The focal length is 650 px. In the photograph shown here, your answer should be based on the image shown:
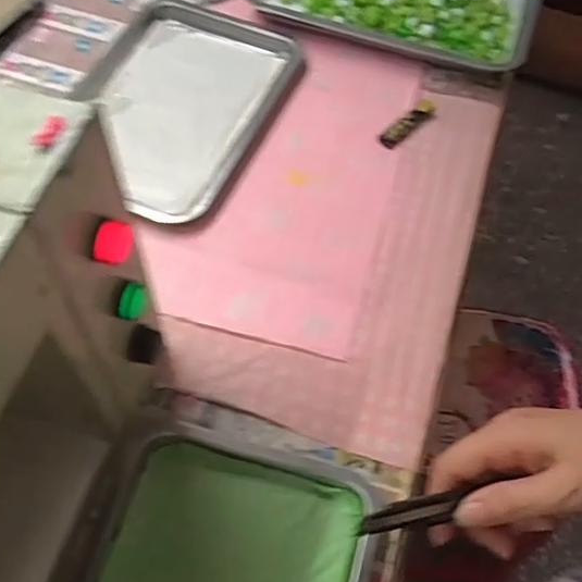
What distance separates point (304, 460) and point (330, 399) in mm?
66

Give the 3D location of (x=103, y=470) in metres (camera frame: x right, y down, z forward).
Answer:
(-0.152, 0.147, 0.515)

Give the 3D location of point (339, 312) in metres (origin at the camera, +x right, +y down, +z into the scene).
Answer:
(0.046, 0.022, 0.612)

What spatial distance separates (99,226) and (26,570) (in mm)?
282

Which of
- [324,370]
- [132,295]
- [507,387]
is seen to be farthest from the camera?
[507,387]

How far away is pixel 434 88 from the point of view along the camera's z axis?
2.551 ft

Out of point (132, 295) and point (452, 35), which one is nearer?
point (132, 295)

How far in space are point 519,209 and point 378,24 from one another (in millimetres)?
912

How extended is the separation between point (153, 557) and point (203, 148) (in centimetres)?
42.9

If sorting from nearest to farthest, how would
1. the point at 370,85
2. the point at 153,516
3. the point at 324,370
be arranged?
1. the point at 153,516
2. the point at 324,370
3. the point at 370,85

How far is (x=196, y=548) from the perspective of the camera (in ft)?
1.66

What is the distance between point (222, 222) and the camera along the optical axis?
2.159 feet

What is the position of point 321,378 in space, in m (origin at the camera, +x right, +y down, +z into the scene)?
(0.027, 0.080, 0.578)

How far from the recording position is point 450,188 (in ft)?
2.29

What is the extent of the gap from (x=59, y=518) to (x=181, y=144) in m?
0.41

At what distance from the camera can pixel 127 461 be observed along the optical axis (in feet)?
1.73

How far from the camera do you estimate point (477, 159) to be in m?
0.71

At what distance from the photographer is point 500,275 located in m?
1.49

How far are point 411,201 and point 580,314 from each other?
0.93 meters

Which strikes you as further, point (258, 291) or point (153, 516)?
point (258, 291)

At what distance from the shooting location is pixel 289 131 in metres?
0.72

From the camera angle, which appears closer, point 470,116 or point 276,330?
point 276,330

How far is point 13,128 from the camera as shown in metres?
0.35
